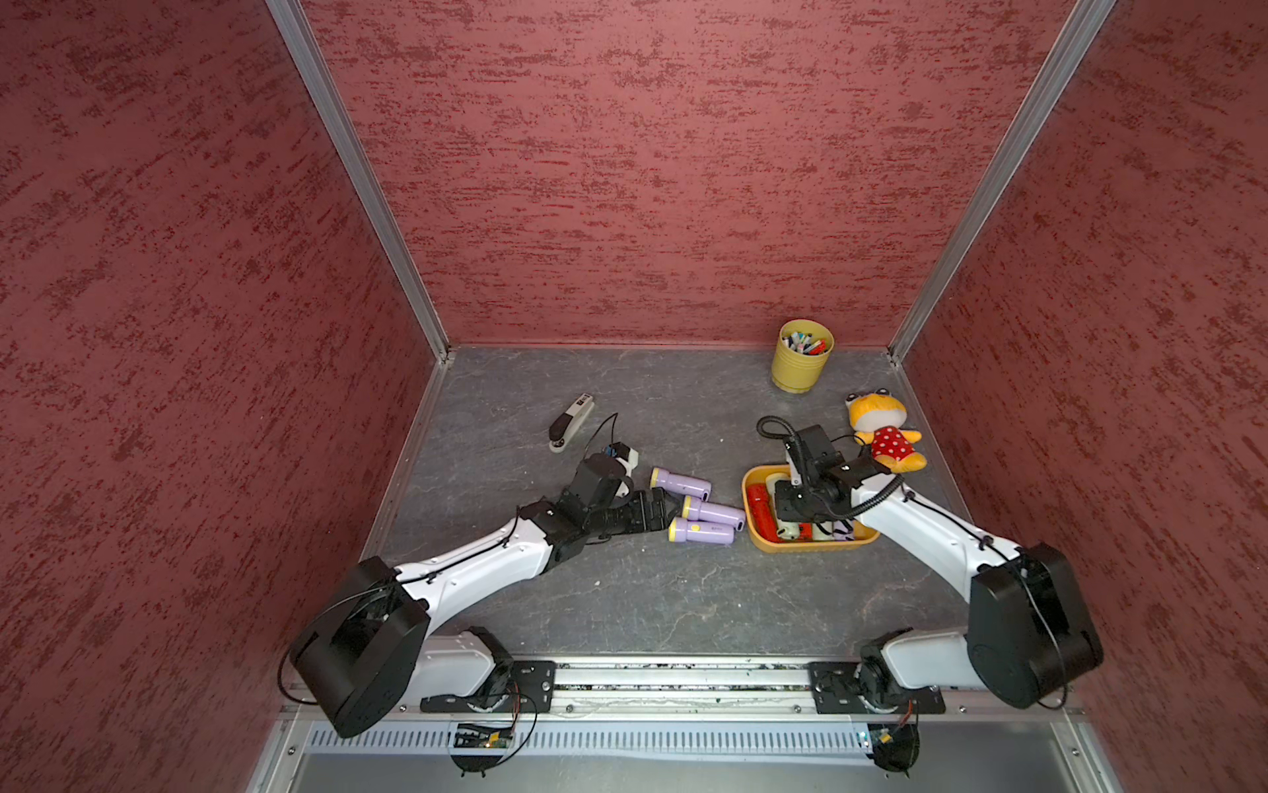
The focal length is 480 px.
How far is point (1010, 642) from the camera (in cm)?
42.5
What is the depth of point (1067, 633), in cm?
44.2
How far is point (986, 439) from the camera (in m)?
0.96
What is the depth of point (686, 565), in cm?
88.2
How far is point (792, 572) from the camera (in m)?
0.88
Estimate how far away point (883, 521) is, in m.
0.57
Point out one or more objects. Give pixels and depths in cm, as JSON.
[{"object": "yellow-green pen cup", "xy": [802, 349], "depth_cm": 105.6}, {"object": "grey white stapler", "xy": [580, 410], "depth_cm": 105.9}]
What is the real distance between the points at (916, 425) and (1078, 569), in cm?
41.7
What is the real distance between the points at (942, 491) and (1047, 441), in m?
0.24
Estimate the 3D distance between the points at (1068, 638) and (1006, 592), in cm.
8.3
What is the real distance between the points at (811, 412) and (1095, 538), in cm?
52.2
